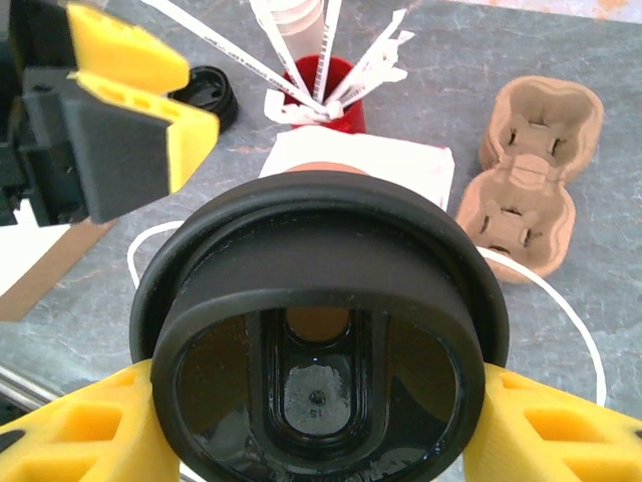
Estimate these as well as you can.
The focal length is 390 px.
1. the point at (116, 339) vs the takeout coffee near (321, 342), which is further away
The point at (116, 339).
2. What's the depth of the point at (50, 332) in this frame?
54.0 cm.
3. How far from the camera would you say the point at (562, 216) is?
37.6 cm.
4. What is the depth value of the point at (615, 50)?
50.9 cm.
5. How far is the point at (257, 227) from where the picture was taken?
8.0 cm.
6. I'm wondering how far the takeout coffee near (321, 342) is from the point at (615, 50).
63.1 cm.
